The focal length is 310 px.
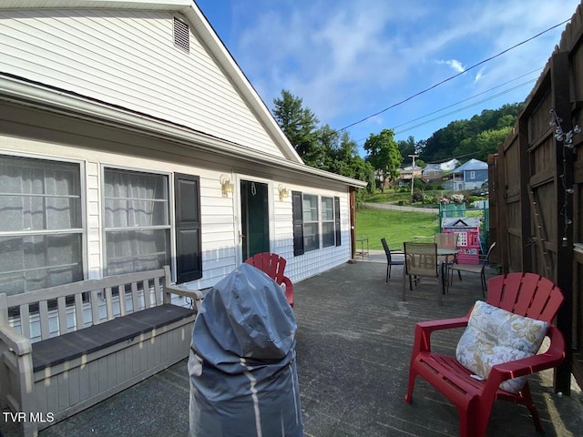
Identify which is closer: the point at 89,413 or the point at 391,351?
the point at 89,413

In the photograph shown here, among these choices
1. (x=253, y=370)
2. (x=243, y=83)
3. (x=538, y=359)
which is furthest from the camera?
(x=243, y=83)

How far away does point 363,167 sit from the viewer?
76.5ft

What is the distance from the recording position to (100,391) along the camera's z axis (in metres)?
2.21

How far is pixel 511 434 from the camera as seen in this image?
1.80 meters

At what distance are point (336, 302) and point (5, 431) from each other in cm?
375

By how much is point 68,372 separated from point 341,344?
2272 mm

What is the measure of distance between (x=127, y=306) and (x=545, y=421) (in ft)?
11.7

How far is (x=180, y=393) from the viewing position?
2.31 metres

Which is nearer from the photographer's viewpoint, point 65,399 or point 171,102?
point 65,399

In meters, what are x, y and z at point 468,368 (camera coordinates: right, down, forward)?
(1.15, 0.97, 2.00)

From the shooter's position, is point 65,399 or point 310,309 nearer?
point 65,399

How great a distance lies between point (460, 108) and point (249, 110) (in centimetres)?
1555

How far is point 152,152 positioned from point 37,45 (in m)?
1.80

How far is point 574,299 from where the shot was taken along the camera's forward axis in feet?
6.83

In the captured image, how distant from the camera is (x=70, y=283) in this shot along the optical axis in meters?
2.66

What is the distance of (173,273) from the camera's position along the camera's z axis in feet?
12.0

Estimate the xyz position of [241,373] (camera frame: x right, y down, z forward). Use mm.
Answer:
(-199, 622, 1235)

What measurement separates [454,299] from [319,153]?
18.3 m

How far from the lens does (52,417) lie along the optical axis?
1952 millimetres

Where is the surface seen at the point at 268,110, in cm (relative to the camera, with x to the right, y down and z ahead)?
(-53, -245, 702)

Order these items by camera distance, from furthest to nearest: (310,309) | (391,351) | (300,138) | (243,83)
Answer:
(300,138) → (243,83) → (310,309) → (391,351)

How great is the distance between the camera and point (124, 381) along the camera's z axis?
2355mm
